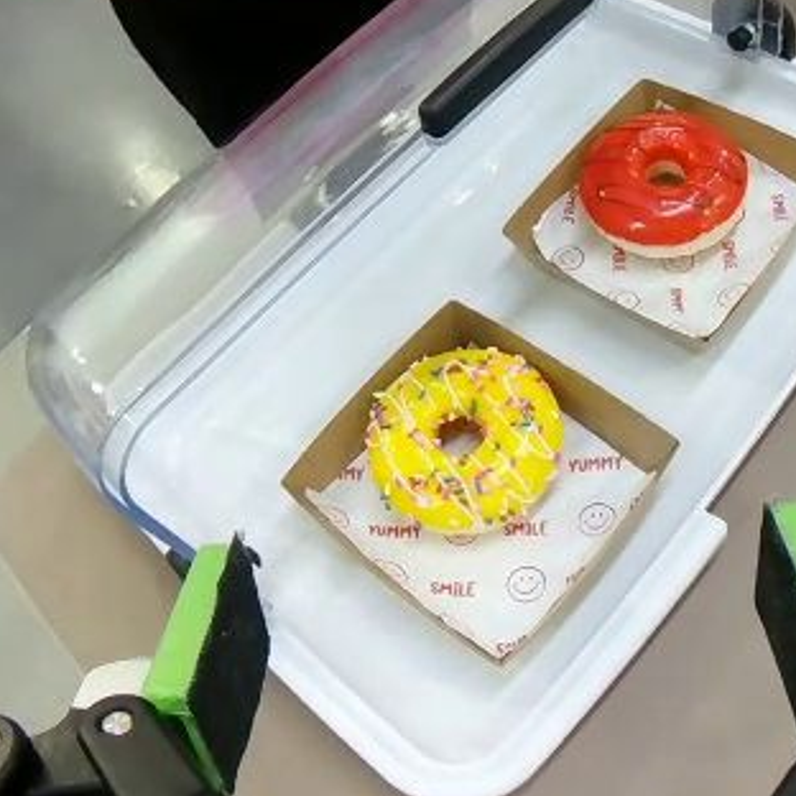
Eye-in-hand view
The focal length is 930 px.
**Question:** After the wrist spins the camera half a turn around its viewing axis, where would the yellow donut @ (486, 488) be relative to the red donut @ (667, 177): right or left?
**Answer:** right

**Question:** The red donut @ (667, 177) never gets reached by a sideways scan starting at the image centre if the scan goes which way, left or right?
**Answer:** left

